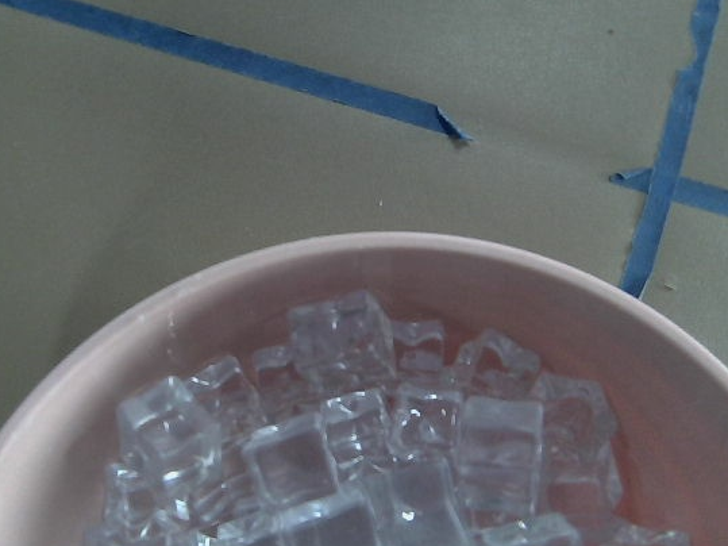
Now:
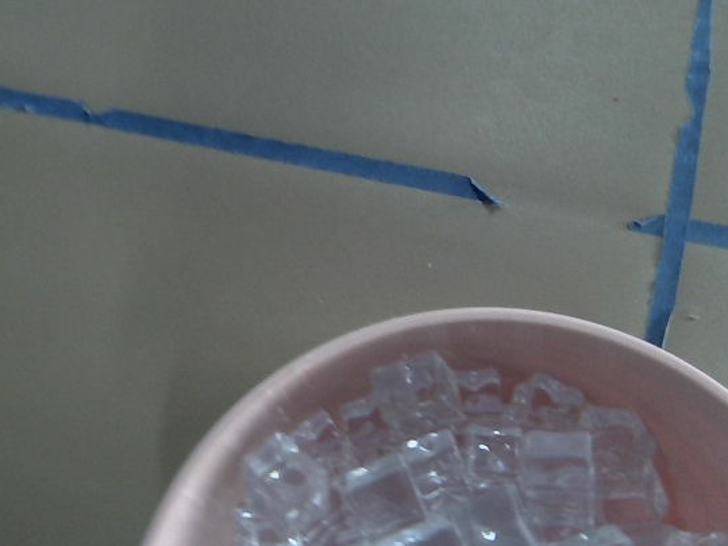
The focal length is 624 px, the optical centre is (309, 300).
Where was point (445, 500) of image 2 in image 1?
[364, 471]
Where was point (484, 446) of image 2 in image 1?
[416, 411]
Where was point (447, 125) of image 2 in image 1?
[416, 42]
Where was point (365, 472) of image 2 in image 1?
[274, 431]
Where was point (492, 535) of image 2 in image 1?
[413, 516]
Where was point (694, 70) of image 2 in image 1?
[702, 7]
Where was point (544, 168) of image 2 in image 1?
[522, 103]
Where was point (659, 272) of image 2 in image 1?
[639, 233]
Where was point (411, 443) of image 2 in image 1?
[331, 402]
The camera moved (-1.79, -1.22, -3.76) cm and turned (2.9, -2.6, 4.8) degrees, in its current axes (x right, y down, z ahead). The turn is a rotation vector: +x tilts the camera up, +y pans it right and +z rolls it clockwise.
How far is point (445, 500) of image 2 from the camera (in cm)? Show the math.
Match in image 1: (364, 471)
Lens distortion: small
Corrected for the turn = (364, 471) rotated by (-2.9, 2.6, -4.8) degrees = (409, 500)
Disparity in x = 409 - 445 = -36 px
Pixels from centre = 409 - 309 = 100 px
Depth = (focal length · move right - pixels from centre · move ahead) / disparity = (624 · (-1.79) - 100 · (-3.76)) / (-36) = (-1116.96 - (-376)) / (-36) = -740.96 / (-36) = 20.6 cm
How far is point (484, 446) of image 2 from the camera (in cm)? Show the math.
Match in image 1: (416, 411)
Lens distortion: small
Corrected for the turn = (416, 411) rotated by (-2.9, 2.6, -4.8) degrees = (457, 434)
Disparity in x = 457 - 484 = -27 px
Pixels from centre = 457 - 309 = 148 px
Depth = (focal length · move right - pixels from centre · move ahead) / disparity = (624 · (-1.79) - 148 · (-3.76)) / (-27) = (-1116.96 - (-556.48)) / (-27) = -560.48 / (-27) = 20.8 cm
